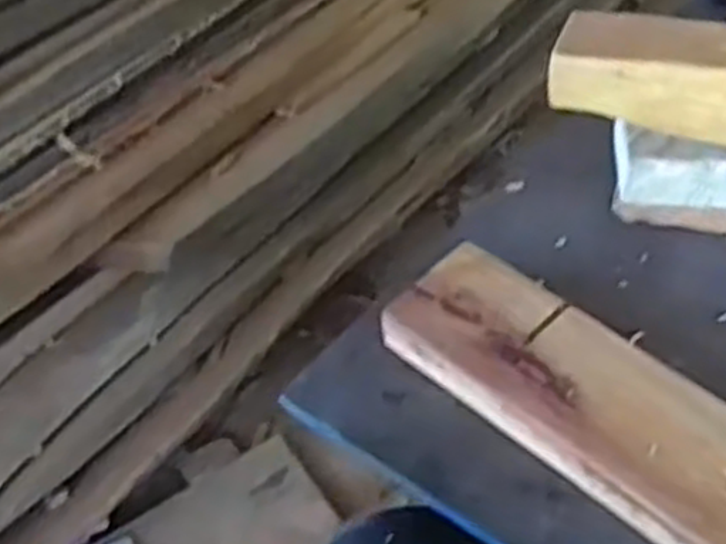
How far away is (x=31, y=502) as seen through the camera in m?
1.148

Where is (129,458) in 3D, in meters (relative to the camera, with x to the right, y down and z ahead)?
(-0.265, 0.215, 1.205)

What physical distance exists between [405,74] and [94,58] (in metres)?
0.425

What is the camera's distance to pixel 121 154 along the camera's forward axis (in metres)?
1.231

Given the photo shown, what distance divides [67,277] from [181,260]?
13.2 cm

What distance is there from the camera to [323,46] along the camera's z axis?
1367 mm

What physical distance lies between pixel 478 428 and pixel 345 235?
98.0 centimetres

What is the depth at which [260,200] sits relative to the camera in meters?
1.277

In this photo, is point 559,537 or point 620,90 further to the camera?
point 620,90

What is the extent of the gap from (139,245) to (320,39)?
0.369m

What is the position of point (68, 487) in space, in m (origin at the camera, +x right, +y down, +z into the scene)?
(-0.323, 0.241, 1.170)

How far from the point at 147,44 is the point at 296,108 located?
0.202 metres

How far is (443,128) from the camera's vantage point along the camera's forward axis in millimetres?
1478

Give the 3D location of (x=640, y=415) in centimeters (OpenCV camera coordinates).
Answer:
(11.3, 5.8, 39.2)

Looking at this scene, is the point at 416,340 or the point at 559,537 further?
the point at 416,340

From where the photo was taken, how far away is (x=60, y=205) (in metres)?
1.187

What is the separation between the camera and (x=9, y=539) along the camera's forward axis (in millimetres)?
1126

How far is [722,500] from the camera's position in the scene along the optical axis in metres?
0.365

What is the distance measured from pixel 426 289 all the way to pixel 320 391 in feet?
0.218

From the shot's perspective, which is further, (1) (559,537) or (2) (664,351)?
(2) (664,351)

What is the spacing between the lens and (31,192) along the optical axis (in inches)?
47.43
